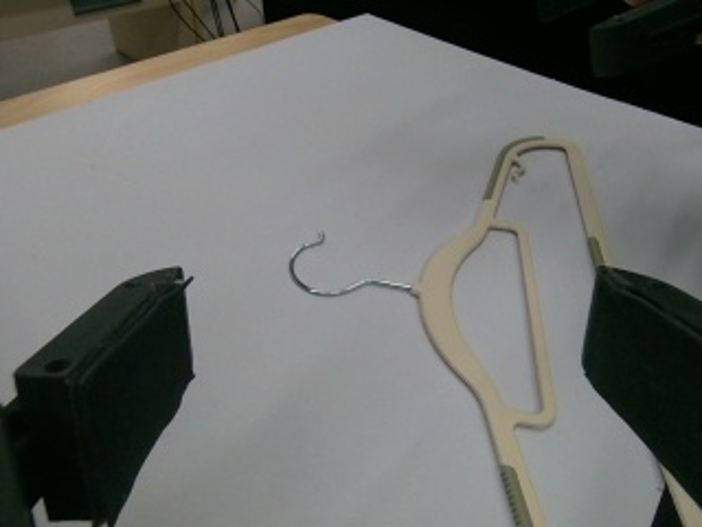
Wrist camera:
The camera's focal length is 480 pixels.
Query: Could you estimate how far the point at (521, 471) is from the camera? Answer in inches. Leave out the unit.
Result: 8.3
Query: Could you estimate how far the point at (134, 47) is from the camera? Answer in inches. Leave out the unit.
Result: 71.9
Query: Could you estimate how far the point at (316, 229) is from the camera? Answer in inches. Leave out the unit.
Result: 12.7
Query: Could you estimate how far the point at (463, 365) is from the camera? Answer in inches. Leave out the unit.
Result: 9.9
Query: Could you estimate how far the point at (567, 323) is from the camera? Answer in inches. Leave out the unit.
Result: 11.0
Query: Could you estimate how far the point at (643, 488) is from the camera? Answer in inches. Leave out the unit.
Result: 8.4
Query: depth from camera for the point at (374, 104)
Answer in inches. Leave out the unit.
Result: 18.1
Query: The point at (567, 323) is how far from the point at (521, 471)? Answer in inches. Leave out the unit.
Result: 4.0
